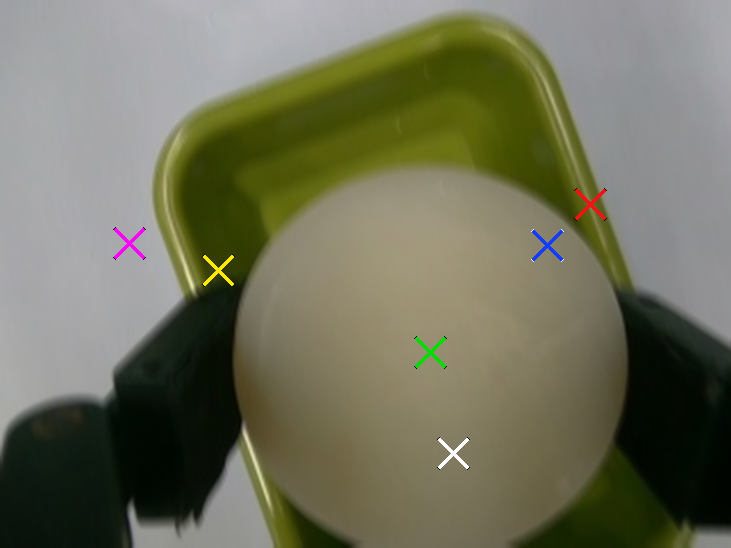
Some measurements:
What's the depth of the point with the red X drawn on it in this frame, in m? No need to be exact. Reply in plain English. Looks like 0.11 m.
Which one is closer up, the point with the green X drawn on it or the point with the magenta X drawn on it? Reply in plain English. The point with the green X drawn on it is nearer.
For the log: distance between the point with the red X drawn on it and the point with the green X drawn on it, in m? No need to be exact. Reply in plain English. approx 0.06 m
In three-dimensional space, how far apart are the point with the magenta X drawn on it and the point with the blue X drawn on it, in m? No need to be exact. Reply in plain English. Estimated: 0.12 m.
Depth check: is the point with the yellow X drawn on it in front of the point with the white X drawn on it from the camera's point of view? no
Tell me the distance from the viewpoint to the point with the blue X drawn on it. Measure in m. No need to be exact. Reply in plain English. Estimated at 0.07 m.
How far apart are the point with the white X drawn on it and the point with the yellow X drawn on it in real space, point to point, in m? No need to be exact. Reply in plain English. I'd say 0.07 m.
